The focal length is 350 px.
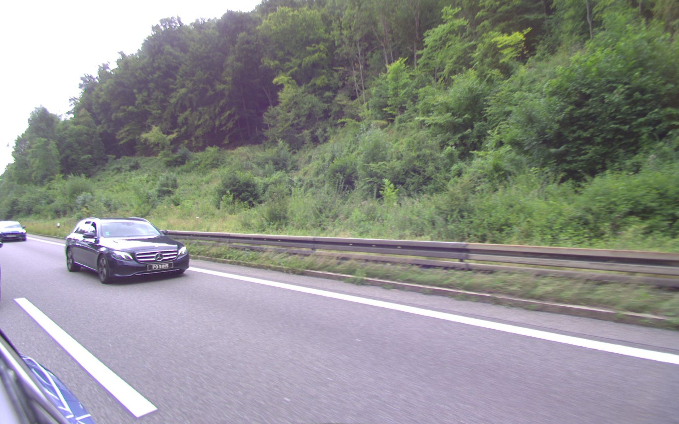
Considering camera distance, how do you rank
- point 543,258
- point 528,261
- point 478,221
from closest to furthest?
point 543,258, point 528,261, point 478,221

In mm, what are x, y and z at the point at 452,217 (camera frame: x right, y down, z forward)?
(4131, 213, 12322)

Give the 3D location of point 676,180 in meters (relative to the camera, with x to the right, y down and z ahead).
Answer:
(7.84, -0.68, 8.08)

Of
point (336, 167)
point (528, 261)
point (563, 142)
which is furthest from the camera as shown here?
point (336, 167)

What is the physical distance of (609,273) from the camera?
16.9 ft

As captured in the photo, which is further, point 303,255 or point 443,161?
point 443,161

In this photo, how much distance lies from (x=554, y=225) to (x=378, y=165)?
17.3m

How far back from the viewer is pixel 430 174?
23.6 m

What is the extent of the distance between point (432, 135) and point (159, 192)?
166ft

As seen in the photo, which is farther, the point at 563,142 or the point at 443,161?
the point at 443,161

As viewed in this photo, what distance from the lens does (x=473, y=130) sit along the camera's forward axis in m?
24.9

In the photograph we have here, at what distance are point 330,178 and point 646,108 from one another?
23644 mm

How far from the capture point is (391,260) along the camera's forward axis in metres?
7.43

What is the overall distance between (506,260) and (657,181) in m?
5.54

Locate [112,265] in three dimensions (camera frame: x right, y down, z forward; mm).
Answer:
(-5735, 1363, 9119)

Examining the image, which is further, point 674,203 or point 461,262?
point 674,203

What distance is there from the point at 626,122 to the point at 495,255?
11.1 metres

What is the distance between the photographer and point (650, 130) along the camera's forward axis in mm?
12891

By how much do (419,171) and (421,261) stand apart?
18.1m

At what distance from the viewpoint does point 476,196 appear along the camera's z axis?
39.4 feet

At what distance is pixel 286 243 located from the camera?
10186 millimetres

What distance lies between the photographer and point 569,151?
14.5m

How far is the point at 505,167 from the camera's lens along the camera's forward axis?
17.8 metres
